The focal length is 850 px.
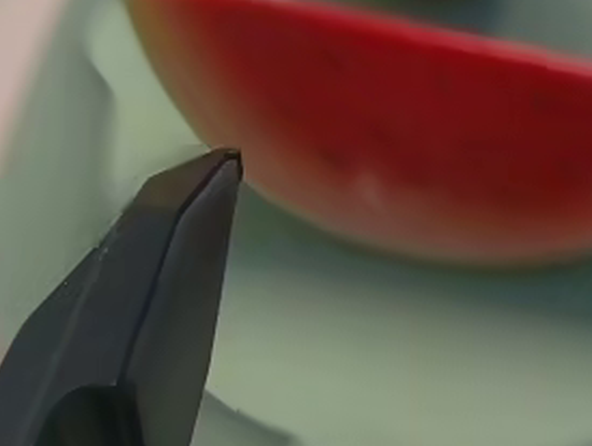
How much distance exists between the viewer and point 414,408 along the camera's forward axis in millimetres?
191

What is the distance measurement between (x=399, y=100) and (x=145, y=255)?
7.8 centimetres

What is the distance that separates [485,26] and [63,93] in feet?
0.391

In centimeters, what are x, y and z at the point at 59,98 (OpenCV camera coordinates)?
(-6.4, -3.5, 24.2)

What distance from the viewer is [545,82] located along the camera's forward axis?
15.1cm

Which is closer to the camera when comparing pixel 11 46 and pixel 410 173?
pixel 410 173

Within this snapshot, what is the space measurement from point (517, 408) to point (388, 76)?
8.1 centimetres

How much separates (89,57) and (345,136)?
10.6 cm

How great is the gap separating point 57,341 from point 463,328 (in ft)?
0.415

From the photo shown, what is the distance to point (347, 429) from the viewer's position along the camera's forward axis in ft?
0.624

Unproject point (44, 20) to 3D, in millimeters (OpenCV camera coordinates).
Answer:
(-72, -59, 254)

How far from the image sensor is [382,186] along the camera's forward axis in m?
0.178

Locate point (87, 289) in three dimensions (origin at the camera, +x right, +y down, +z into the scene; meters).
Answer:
(-0.021, 0.007, 0.094)

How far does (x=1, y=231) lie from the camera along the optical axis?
228 millimetres

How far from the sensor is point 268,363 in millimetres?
200

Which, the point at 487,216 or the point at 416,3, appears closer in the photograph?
the point at 487,216

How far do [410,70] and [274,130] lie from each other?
3.4 cm

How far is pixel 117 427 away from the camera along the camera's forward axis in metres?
0.086

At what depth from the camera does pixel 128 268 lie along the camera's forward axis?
96 millimetres

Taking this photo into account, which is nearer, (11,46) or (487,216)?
(487,216)

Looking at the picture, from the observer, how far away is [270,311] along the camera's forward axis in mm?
206
